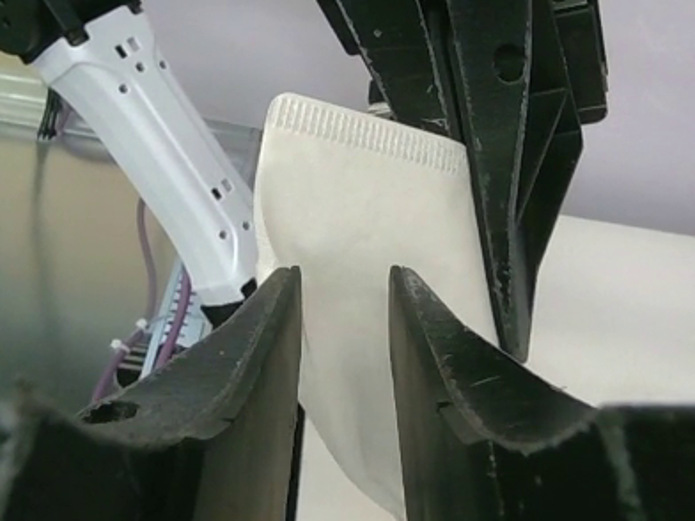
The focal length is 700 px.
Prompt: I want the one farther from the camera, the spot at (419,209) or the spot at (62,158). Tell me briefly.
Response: The spot at (62,158) is deeper.

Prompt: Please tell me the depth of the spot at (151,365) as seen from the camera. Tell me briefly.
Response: Roughly 58.0 centimetres.

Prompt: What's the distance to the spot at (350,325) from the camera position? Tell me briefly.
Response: About 16.8 centimetres.

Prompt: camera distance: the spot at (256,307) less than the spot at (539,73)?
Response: Yep

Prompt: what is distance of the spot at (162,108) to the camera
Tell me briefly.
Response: Approximately 42.1 centimetres.

